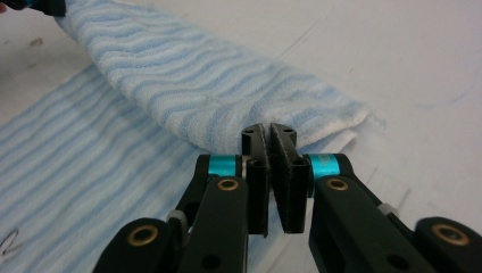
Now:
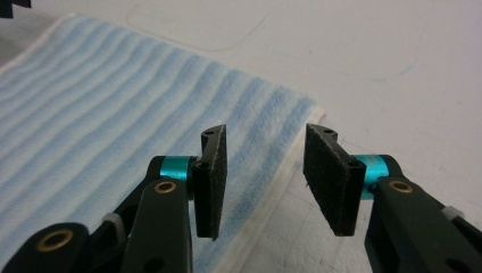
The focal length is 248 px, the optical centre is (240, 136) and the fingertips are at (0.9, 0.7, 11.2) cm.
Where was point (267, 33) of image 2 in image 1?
[308, 48]
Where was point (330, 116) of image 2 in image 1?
[363, 142]
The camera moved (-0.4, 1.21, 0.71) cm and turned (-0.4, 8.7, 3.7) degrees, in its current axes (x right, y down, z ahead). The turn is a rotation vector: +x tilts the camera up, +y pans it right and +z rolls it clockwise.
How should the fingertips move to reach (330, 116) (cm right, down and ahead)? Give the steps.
Same point in image 1: (363, 142)
Lens distortion: small
Corrected for the turn = (363, 142) rotated by (0.4, -8.7, -3.7) degrees = (319, 134)
Shift in y = 134 - 116 = 18 px
Pixels from centre = 134 - 136 = -2 px
Depth = (focal length * move down - pixels from centre * move ahead) / shift = (248 * 1.21 - (-2) * 0.71) / 18 = (300.08 - (-1.42)) / 18 = 301.5 / 18 = 16.8 cm
Right of the camera = (x - centre x) * depth / focal length = (330 - 240) * 16.8 / 248 = 6.1 cm
Down from the camera = (y - centre y) * depth / focal length = (116 - 136) * 16.8 / 248 = -1.4 cm
From the fingertips = (right, down, depth) - fingertips = (6.1, -1.4, 16.8) - (0.9, 0.7, 11.2) = (5.2, -2.1, 5.6) cm
Between the fingers? no
